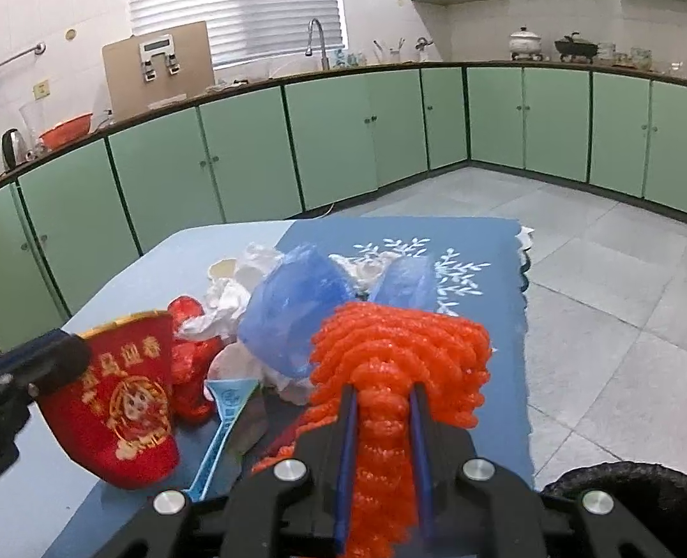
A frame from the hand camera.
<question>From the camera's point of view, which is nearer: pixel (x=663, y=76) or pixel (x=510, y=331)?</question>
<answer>pixel (x=510, y=331)</answer>
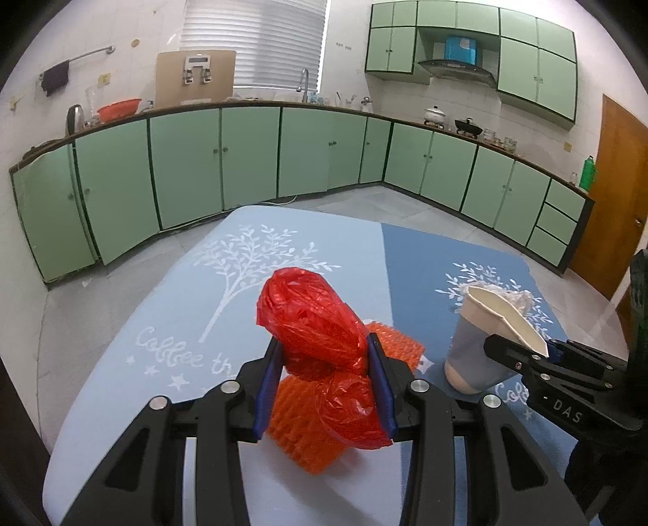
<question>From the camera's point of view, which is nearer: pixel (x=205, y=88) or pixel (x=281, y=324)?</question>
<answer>pixel (x=281, y=324)</answer>
